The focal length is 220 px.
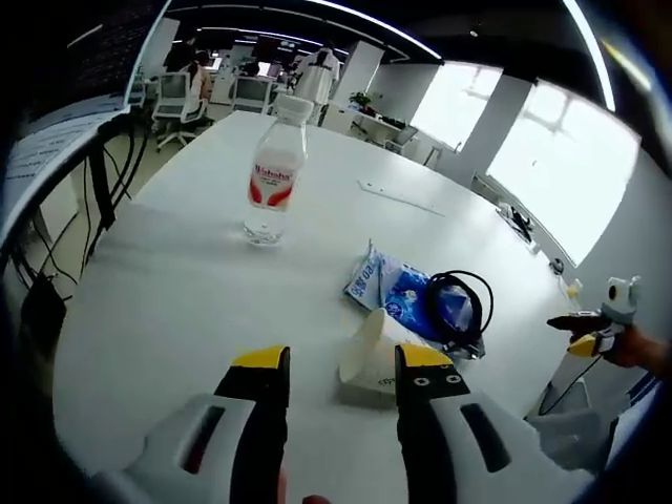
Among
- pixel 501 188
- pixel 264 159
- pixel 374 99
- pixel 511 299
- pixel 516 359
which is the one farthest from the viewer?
pixel 374 99

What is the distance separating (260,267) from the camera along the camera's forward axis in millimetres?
243

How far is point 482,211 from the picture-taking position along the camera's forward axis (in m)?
1.00

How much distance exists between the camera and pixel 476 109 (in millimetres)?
2552

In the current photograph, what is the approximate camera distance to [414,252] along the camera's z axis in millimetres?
394

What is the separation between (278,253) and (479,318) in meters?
0.28

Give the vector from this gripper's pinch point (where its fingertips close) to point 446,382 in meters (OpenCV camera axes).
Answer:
(0.043, 0.001, -0.057)

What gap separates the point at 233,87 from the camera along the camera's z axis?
1.73 m

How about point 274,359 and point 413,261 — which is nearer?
point 274,359

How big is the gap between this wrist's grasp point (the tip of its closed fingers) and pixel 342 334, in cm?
10.2

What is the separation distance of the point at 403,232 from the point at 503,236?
75.2 centimetres

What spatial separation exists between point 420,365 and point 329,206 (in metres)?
0.35

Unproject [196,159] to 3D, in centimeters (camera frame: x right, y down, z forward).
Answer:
(-30.6, -19.0, 36.2)

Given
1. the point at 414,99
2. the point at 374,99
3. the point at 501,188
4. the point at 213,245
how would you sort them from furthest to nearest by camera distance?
the point at 374,99 → the point at 414,99 → the point at 501,188 → the point at 213,245

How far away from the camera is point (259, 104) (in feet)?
6.48

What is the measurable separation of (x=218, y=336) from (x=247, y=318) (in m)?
0.03

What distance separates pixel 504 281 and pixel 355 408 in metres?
0.54

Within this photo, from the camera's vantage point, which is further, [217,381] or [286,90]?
[286,90]

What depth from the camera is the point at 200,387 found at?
12.5 centimetres

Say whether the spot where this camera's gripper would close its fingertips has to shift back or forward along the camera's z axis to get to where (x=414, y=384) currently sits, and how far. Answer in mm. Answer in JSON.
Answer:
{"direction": "back", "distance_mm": 55}

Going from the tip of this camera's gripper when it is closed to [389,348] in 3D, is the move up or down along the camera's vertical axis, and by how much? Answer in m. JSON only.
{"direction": "down", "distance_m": 0.024}

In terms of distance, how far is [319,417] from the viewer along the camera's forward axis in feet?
0.48

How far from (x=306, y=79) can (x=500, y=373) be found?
2898 mm

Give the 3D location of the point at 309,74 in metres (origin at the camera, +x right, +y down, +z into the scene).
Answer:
(-0.393, -2.054, 1.964)

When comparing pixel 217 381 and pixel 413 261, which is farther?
pixel 413 261

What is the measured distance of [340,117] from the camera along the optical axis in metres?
2.80

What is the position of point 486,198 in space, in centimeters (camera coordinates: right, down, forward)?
(169.7, -60.2, 216.9)
